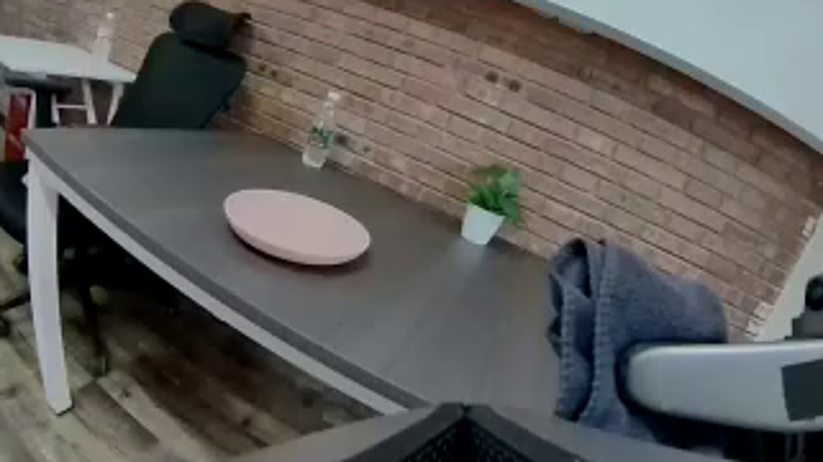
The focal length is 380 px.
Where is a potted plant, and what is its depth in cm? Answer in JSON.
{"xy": [493, 193], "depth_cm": 101.0}
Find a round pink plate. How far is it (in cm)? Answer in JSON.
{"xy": [288, 227], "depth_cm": 66.1}
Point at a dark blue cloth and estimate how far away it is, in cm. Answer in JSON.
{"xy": [614, 299], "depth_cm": 14.6}
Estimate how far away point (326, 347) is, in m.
0.419
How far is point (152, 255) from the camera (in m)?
0.453
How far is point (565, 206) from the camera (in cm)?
114.4
